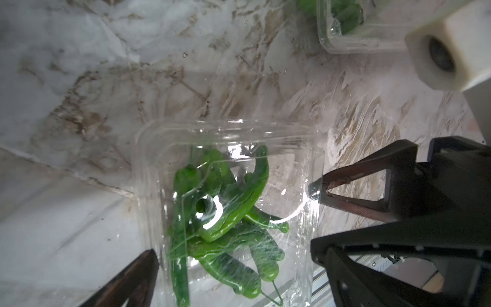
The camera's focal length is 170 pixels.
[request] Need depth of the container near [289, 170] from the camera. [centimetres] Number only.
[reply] 21.3
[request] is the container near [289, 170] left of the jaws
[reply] No.
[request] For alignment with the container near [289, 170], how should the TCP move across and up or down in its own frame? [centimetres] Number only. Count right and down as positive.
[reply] 5.8, 2.1
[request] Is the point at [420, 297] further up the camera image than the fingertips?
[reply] No.
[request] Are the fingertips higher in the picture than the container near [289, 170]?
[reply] No.
